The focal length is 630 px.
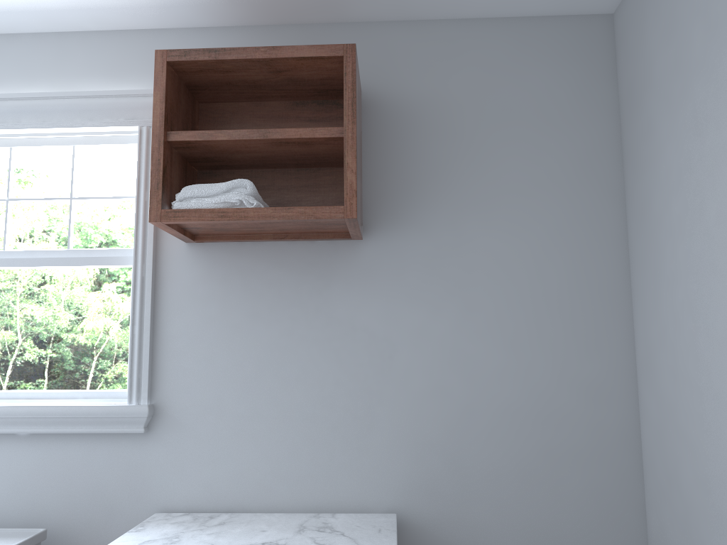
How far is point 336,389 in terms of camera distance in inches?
86.8

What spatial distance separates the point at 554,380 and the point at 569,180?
2.34 feet

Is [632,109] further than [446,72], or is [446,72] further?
[446,72]

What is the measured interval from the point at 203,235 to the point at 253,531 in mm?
1015

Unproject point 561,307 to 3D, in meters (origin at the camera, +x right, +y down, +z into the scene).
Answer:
(0.70, 0.12, 2.21)

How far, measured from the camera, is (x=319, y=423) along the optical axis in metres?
2.19

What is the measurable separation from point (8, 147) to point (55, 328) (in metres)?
12.3

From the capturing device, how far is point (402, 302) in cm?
224

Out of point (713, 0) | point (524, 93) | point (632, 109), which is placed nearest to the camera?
point (713, 0)

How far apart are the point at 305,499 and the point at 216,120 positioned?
1.40m

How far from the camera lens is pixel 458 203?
2272mm

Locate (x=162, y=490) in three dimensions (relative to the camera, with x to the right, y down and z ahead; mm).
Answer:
(-699, 756, 2188)

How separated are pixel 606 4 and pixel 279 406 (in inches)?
73.3

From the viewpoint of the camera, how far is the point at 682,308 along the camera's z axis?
1818 mm

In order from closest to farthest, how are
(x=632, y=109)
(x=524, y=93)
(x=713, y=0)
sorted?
(x=713, y=0) < (x=632, y=109) < (x=524, y=93)

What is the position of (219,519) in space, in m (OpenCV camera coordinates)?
(-0.47, 0.81, 2.08)

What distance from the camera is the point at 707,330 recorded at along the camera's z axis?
5.50 ft

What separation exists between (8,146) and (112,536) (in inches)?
59.9

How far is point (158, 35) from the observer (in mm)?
2415

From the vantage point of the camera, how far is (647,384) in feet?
6.81

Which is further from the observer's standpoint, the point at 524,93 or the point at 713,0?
the point at 524,93

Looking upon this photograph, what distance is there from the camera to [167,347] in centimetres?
225
